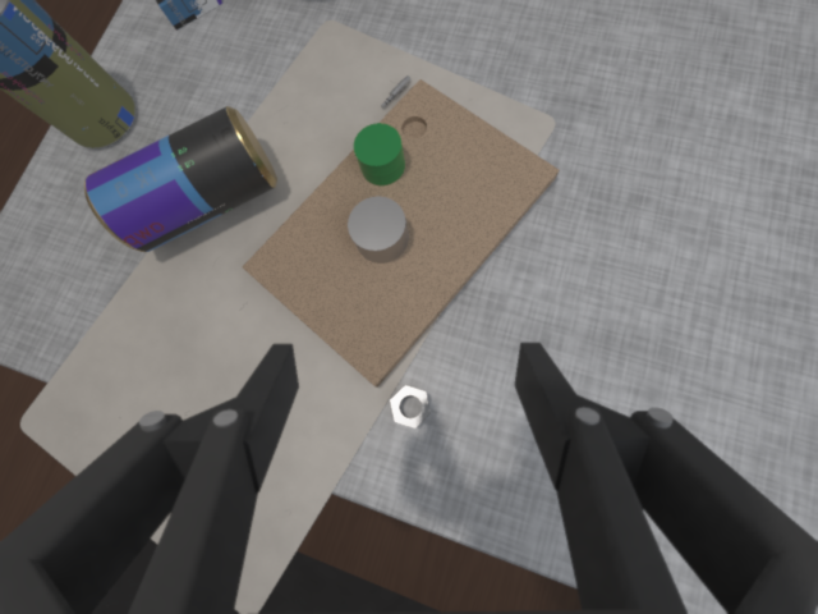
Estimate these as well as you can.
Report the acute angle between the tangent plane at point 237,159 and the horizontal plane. 45 degrees
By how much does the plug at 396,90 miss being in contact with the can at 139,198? 107 mm
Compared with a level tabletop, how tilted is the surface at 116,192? 17 degrees
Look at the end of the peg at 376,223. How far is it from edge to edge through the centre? 42 mm
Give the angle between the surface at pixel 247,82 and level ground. 0 degrees
